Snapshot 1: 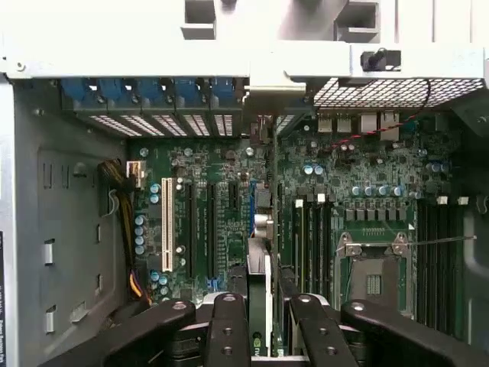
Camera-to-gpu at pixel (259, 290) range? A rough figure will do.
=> about 135 millimeters
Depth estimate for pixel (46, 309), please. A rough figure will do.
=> about 165 millimeters
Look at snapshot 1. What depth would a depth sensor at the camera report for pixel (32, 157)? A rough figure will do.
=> about 153 millimeters
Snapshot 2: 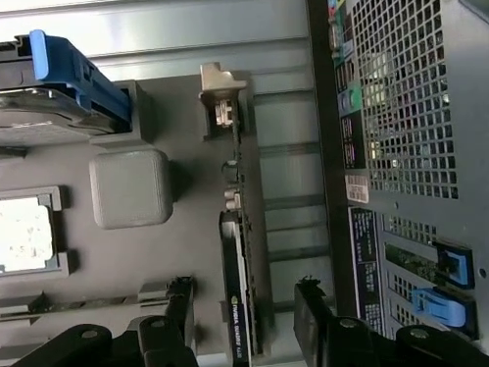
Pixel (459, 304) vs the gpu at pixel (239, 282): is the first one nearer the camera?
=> yes
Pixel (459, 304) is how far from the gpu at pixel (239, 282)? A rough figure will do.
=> about 104 millimeters
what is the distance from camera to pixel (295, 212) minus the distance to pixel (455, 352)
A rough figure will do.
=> about 205 millimeters
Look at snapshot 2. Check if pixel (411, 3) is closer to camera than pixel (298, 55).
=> yes
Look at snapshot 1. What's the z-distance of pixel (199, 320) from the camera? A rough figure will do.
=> about 99 millimeters
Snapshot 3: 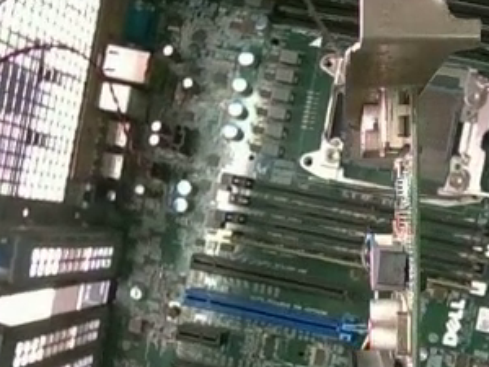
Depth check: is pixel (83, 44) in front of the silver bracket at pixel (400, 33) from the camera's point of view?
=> no
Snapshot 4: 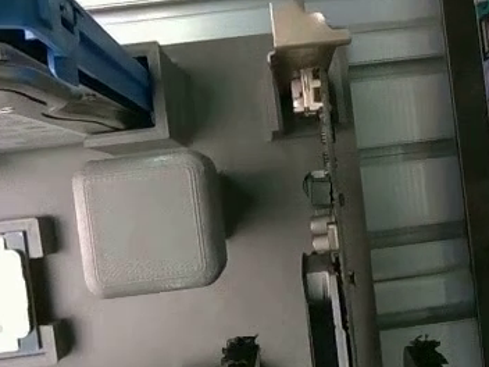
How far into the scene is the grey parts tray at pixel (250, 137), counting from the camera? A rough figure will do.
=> about 256 millimeters
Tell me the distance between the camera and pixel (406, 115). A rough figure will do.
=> about 255 millimeters
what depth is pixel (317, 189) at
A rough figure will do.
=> about 187 millimeters
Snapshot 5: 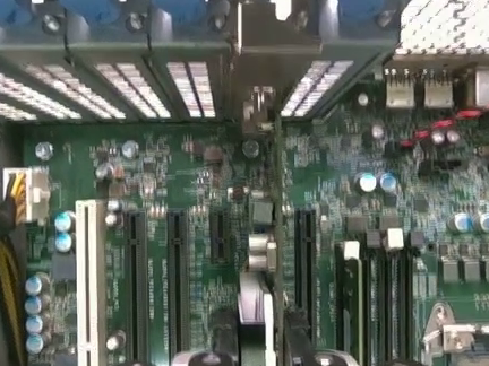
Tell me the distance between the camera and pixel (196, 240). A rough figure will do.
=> about 216 millimeters
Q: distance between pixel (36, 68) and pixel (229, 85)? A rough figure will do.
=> about 58 millimeters
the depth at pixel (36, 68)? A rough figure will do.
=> about 126 millimeters
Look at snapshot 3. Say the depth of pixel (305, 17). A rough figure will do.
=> about 365 millimeters
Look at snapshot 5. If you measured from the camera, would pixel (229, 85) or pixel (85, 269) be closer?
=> pixel (229, 85)
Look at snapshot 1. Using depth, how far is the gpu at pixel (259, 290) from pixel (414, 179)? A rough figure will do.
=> about 232 millimeters
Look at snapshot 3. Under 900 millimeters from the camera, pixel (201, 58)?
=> yes
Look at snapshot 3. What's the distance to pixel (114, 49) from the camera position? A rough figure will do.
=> about 360 millimeters
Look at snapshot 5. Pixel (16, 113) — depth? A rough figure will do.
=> about 188 millimeters
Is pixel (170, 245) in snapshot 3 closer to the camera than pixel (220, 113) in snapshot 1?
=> no
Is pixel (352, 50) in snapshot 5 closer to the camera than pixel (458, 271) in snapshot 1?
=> yes
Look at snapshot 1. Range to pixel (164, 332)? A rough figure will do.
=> about 90 millimeters
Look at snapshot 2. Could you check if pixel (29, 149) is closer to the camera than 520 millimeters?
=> yes
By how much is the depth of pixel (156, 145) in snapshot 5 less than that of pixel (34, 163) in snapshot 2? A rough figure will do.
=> 55 millimeters
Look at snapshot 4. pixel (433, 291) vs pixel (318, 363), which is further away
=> pixel (433, 291)
